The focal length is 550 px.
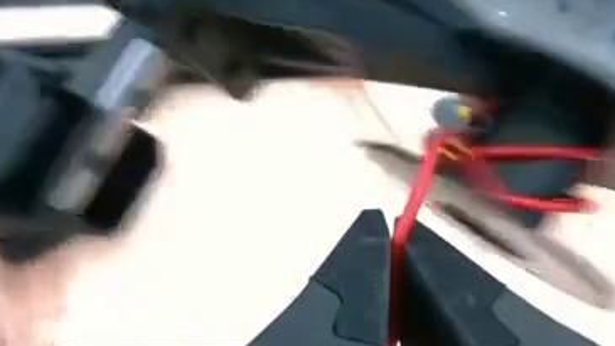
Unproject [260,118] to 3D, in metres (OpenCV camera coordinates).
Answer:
(-0.041, -0.049, 0.492)

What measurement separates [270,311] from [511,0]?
3.02m

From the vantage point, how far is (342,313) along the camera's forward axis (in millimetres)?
67

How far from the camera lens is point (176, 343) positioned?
315 mm

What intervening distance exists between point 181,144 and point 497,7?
274.1 cm

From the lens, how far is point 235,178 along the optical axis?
42.8cm

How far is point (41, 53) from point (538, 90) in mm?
505

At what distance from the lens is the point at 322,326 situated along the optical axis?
64 mm

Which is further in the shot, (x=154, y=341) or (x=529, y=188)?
(x=154, y=341)

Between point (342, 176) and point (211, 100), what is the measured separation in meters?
0.15

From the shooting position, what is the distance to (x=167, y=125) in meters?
0.47

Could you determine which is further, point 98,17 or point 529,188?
point 98,17

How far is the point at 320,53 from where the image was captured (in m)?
0.14

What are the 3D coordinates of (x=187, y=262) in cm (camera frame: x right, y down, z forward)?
(-7.6, 5.7, 36.0)

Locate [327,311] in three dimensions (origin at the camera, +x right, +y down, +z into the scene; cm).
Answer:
(0.3, 1.7, 6.8)

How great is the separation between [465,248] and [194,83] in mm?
295

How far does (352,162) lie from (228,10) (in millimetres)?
339

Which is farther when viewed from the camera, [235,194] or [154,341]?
[235,194]

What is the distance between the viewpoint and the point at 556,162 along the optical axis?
117 millimetres

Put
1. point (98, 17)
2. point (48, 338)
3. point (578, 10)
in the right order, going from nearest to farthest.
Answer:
point (48, 338), point (98, 17), point (578, 10)

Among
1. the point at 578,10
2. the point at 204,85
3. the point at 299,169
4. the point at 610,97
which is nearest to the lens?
the point at 610,97

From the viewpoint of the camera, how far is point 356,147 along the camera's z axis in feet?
1.55

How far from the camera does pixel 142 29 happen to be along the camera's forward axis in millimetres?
123
